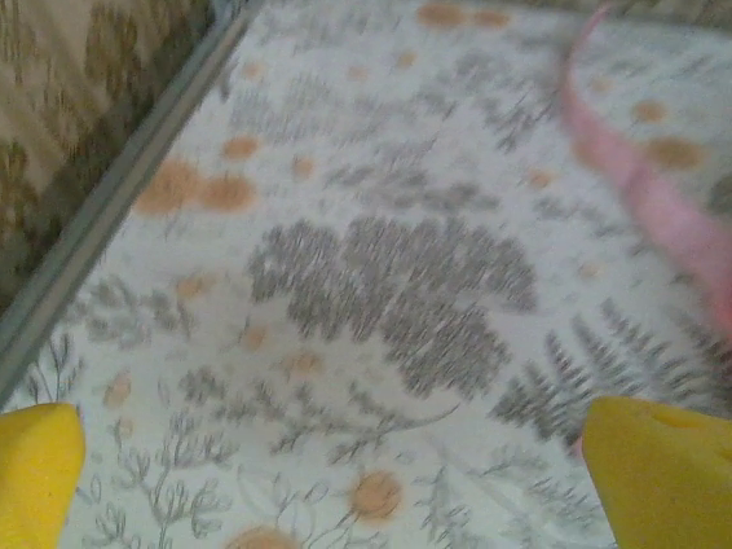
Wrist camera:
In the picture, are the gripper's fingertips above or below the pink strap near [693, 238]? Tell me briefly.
In the picture, the gripper's fingertips are below the pink strap near [693, 238].
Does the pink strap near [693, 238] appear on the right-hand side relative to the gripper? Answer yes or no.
Yes.
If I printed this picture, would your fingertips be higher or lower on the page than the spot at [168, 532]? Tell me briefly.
In the picture, the fingertips appear higher than the spot at [168, 532].
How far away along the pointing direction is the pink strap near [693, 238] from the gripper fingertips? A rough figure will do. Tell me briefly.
18 cm ahead.
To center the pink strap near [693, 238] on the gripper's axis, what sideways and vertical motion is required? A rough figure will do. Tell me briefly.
Move 21 cm right and 5 cm down.
